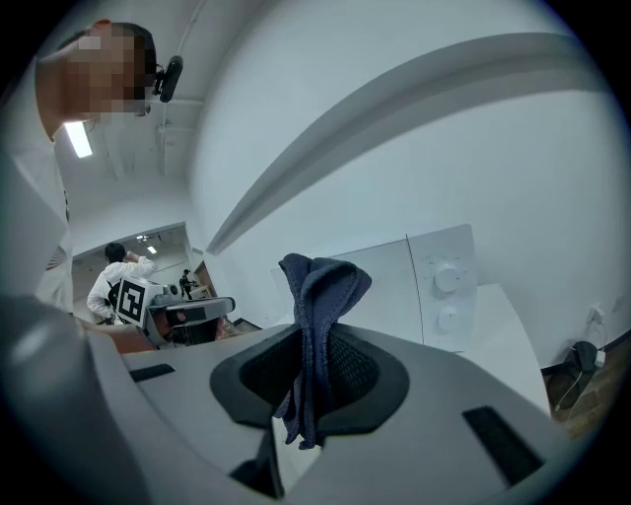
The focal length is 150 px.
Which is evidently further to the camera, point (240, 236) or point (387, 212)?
point (240, 236)

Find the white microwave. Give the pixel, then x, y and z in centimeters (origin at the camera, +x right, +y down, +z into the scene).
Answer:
(423, 287), at (17.8, 6.2, 20.9)

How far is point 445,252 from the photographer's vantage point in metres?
0.178

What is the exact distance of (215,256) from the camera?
2.442 m

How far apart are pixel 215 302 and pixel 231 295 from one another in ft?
9.191

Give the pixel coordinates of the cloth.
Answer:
(320, 295)

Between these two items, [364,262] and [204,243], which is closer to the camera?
[364,262]

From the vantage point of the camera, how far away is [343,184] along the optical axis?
66.1 cm

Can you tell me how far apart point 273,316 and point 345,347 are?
174.7 cm

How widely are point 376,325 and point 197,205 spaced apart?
266.6cm

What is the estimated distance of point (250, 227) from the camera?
1.326 m

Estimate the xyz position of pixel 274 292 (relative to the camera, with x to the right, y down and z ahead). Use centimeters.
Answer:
(-39.0, 41.4, 139.0)

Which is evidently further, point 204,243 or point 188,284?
point 188,284

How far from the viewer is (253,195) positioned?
100.6 cm

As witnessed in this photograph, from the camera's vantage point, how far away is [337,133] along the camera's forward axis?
1.938 ft

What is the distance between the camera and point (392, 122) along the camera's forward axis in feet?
1.447

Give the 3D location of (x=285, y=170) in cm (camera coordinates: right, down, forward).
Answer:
(-17.7, -48.0, 82.6)

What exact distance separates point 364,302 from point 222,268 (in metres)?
2.767

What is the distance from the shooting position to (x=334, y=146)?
62.6cm
